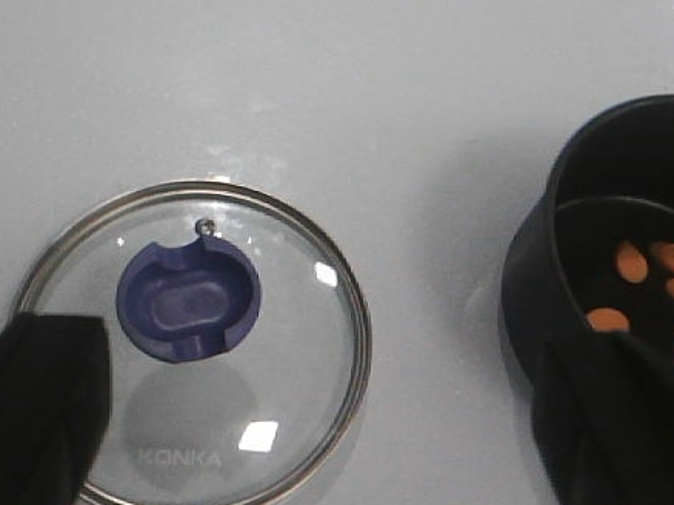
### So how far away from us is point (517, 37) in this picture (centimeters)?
About 49.1 centimeters

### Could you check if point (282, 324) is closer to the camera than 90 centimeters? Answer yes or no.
Yes

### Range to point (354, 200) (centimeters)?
About 42.3 centimeters

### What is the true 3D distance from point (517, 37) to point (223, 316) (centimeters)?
About 28.5 centimeters

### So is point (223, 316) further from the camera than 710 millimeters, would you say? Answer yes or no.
No

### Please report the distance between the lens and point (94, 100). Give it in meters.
About 0.429 meters

